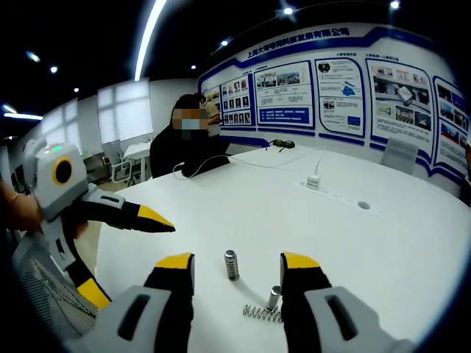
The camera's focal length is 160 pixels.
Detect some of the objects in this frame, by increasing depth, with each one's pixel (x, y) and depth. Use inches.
1. metal screw: [275, 293]; 4.7 in
2. metal screw: [230, 257]; 6.8 in
3. white power adapter: [313, 182]; 16.4 in
4. black eyeglasses: [289, 144]; 38.0 in
5. white desk: [141, 151]; 65.5 in
6. gray office chair: [121, 168]; 75.4 in
7. gray office chair: [135, 165]; 80.1 in
8. white window blind: [124, 113]; 127.4 in

